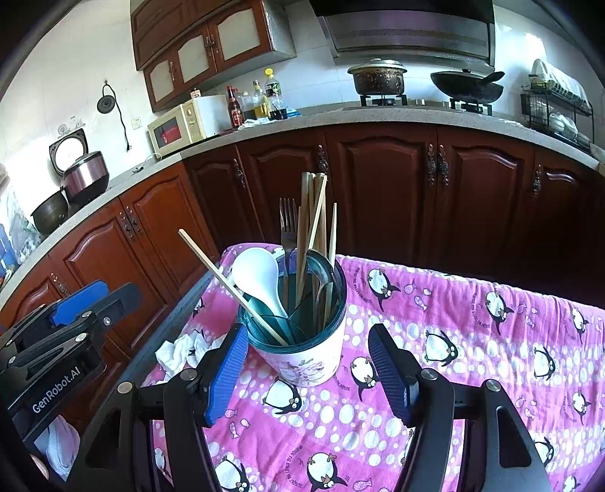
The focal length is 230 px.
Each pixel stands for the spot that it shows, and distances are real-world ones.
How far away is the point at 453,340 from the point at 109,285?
1.196 meters

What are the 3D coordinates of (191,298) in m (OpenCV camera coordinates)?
(-0.670, 0.174, 1.263)

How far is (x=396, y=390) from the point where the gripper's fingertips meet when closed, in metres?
0.065

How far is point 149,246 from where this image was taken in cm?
95.9

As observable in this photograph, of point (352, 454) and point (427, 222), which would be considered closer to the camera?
point (352, 454)

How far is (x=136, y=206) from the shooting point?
85.2 centimetres

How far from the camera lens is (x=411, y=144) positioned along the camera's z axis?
64.7 cm

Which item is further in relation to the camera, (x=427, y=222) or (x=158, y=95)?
(x=158, y=95)

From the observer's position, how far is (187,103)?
982 mm

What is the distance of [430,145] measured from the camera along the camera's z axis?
61.8 centimetres

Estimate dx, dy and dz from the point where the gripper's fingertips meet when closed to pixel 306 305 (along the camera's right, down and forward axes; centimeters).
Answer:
(0.0, 0.8, 15.2)

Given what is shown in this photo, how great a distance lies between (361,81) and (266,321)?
0.968m

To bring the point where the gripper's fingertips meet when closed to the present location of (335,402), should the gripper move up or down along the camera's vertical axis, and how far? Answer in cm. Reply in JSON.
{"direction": "down", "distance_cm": 13.0}

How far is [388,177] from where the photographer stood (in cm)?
76.0

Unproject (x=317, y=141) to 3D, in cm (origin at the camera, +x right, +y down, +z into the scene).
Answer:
(4.7, -47.1, 76.9)

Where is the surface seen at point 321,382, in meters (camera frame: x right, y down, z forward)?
(0.022, 0.149, 0.281)

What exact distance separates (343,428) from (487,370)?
212 millimetres

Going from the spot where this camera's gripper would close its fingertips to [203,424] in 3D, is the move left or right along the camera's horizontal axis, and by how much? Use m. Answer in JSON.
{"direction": "left", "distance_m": 0.035}

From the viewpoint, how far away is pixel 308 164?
845 mm

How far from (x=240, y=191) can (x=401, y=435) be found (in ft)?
3.612

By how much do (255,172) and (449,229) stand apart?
847mm

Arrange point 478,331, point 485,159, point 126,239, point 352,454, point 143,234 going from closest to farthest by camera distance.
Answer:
point 352,454 < point 478,331 < point 485,159 < point 126,239 < point 143,234

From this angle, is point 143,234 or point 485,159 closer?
point 485,159

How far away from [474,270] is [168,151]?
187.4cm

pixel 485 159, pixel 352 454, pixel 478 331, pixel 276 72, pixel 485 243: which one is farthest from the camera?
pixel 276 72

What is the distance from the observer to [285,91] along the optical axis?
112.3 centimetres

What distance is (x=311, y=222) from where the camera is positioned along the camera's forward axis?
0.247m
